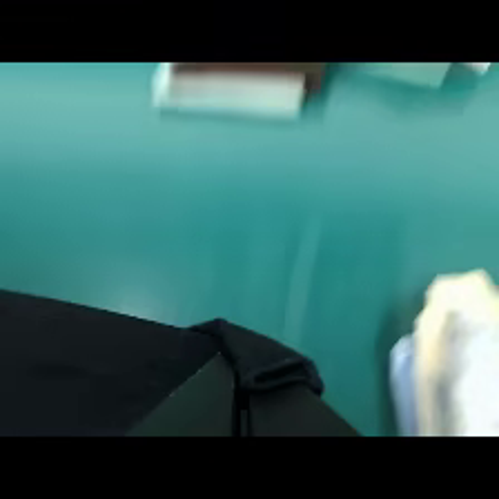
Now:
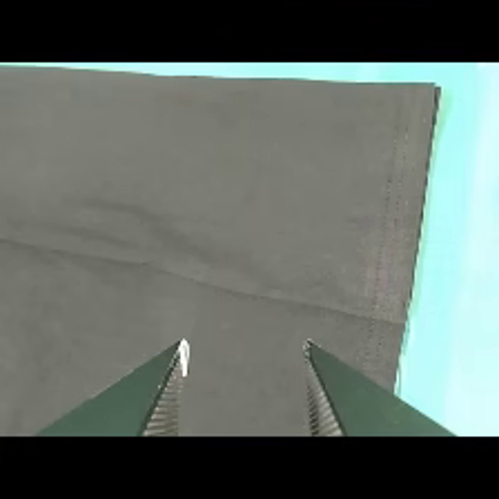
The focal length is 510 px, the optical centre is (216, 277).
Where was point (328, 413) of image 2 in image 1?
on the gripper
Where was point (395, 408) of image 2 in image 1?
on the gripper
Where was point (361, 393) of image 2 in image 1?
on the gripper
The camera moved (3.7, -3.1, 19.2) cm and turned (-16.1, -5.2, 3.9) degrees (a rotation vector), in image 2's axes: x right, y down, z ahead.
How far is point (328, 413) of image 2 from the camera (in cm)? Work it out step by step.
Match in image 1: it moves with the camera, so can't triangulate
Estimated depth ≈ 15.2 cm
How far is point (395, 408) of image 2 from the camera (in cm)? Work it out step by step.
Match in image 1: it moves with the camera, so can't triangulate
Estimated depth ≈ 13.7 cm
